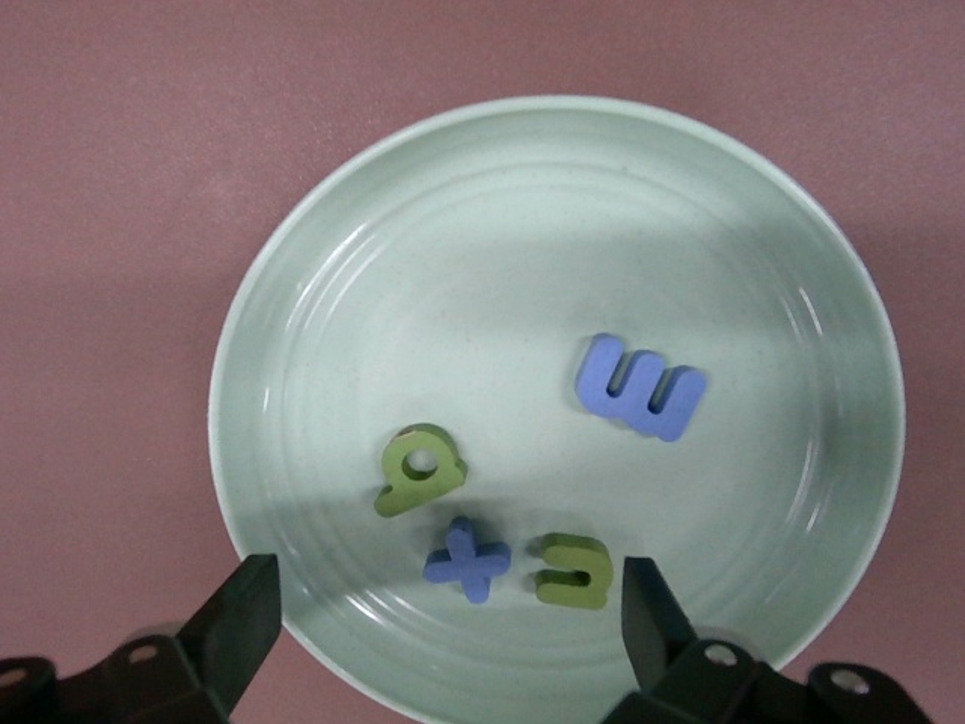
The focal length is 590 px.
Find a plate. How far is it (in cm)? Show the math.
Location: (441, 285)
Endpoints: (222, 507), (882, 308)
Size in pixels = √((882 - 222)² + (507 - 308)²) = 689 px
Physical size ≈ 19.5 cm
Depth = focal length · physical size / size in pixels = 590 · 19.5 / 689 = 16.7 cm
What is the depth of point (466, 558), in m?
0.19
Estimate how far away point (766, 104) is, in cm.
17.0
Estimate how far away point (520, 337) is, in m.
0.18
